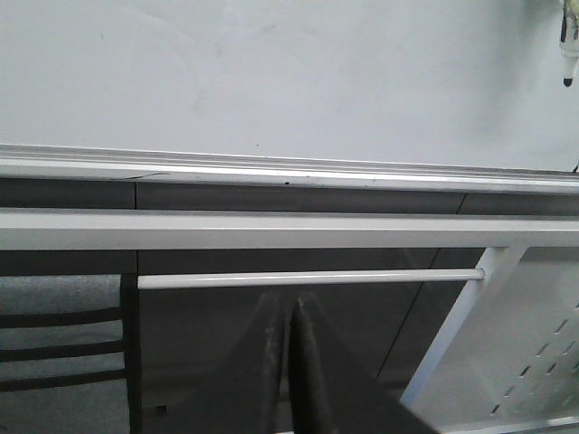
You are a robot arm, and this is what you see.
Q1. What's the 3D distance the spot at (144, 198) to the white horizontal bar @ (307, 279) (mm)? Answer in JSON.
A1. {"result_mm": 143}

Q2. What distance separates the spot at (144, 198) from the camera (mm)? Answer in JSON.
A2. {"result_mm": 287}

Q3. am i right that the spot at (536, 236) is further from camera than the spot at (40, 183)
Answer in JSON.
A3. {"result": true}

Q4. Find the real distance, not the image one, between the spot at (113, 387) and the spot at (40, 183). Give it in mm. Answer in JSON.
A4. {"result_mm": 207}

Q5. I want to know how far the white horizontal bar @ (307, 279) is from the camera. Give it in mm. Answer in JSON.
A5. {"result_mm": 355}

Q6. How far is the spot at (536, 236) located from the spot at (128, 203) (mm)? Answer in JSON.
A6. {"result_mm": 321}

